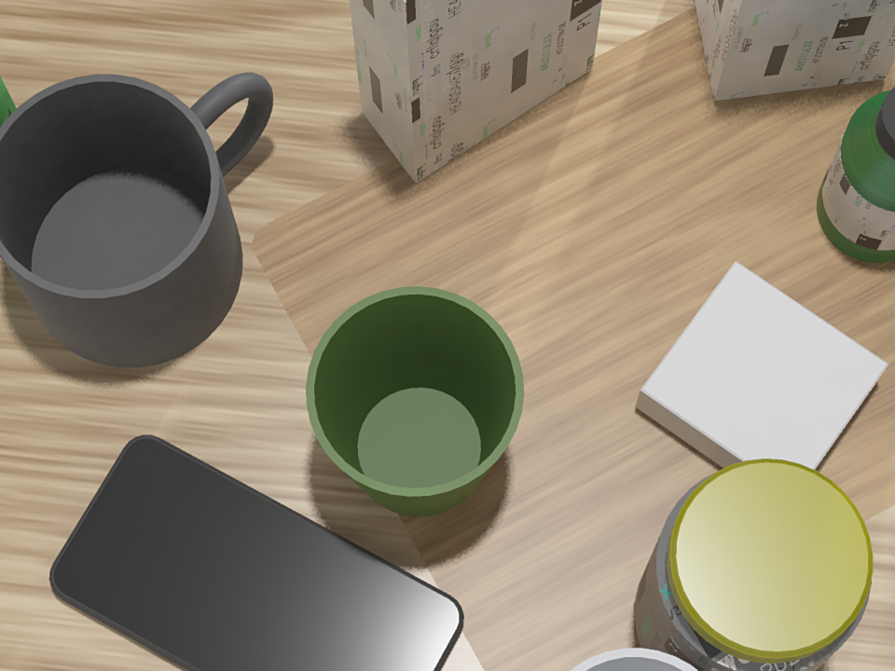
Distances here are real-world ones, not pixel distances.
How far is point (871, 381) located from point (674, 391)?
2.99 inches

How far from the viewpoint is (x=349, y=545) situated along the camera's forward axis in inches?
31.75

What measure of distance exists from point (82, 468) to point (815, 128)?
328mm

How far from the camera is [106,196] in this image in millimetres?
855

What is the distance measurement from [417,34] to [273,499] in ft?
0.645

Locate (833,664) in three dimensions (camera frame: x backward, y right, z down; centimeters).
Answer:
(-80.0, 14.7, 12.6)

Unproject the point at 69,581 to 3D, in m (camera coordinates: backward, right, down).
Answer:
(-0.803, -0.145, 0.094)

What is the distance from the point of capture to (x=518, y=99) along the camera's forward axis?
85.0cm

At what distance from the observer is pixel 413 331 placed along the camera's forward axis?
0.783 m

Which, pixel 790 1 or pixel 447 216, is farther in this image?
pixel 447 216

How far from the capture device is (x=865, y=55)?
84.6cm

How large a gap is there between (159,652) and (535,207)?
23.3cm

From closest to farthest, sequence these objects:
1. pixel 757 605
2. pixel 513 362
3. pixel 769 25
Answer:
pixel 757 605 < pixel 513 362 < pixel 769 25

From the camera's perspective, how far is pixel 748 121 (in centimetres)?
86.7

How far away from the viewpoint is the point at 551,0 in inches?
30.76

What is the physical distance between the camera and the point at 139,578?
0.803 meters

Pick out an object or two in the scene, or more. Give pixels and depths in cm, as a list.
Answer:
- box [759,377]: 80.8 cm
- cup [415,397]: 82.8 cm
